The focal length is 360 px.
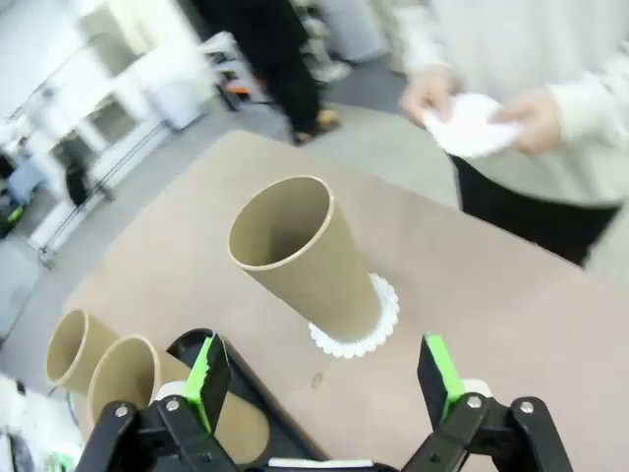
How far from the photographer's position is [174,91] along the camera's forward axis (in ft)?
10.452

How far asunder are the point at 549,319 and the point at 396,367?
0.147 m

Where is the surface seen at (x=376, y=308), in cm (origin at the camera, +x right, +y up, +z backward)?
(5.4, -5.8, -32.5)

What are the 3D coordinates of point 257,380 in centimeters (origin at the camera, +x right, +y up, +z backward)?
(-6.6, -14.2, -35.5)

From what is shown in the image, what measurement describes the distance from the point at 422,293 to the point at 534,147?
7.00 inches

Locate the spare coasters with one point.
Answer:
(471, 126)

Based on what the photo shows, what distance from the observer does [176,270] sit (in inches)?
20.82

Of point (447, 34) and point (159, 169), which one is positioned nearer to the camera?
point (447, 34)

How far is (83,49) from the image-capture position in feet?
8.189

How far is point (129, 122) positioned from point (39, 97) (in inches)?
40.53

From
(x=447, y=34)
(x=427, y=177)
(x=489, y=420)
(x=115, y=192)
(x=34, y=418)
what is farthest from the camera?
(x=115, y=192)

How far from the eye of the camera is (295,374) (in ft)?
1.127

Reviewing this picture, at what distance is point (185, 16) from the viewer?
292.9 cm

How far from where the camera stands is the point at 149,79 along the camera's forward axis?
3.067 metres

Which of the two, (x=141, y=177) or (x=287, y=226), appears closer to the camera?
(x=287, y=226)

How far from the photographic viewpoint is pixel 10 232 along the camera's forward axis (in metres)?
2.705

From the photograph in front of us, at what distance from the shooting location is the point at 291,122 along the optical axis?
2.179 metres

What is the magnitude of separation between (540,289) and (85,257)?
132.66 inches
